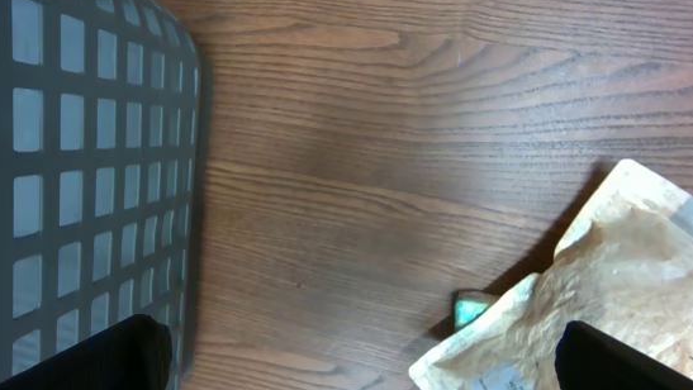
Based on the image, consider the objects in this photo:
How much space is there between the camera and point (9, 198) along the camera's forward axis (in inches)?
6.65

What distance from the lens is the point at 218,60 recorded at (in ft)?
1.149

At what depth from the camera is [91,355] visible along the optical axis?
0.244ft

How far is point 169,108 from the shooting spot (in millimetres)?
276

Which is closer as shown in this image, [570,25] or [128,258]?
[128,258]

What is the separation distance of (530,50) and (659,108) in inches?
3.95

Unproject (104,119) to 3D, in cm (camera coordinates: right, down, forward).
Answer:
(-12.5, -3.9, 21.5)

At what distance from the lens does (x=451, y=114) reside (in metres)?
0.316

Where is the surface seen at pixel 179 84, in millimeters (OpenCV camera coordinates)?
(-115, -76, 286)

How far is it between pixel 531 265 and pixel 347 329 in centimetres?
16.1

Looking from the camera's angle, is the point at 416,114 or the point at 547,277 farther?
the point at 416,114

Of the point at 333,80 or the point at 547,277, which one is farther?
the point at 333,80

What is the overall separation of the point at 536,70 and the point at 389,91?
11.0 centimetres

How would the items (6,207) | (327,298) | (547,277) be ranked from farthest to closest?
(327,298) → (547,277) → (6,207)

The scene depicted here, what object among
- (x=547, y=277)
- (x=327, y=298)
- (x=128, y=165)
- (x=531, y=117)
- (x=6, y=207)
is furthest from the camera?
(x=327, y=298)

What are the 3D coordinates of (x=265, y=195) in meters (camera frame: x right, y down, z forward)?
(-0.069, 0.000, 0.356)

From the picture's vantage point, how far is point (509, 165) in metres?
0.311

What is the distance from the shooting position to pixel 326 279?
1.162 ft

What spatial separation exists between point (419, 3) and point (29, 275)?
11.65 inches

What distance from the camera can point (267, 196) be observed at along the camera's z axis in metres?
0.356

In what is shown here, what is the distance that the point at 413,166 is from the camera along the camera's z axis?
327mm

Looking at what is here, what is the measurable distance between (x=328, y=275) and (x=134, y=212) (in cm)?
16.3

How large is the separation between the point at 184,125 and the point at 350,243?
0.516ft
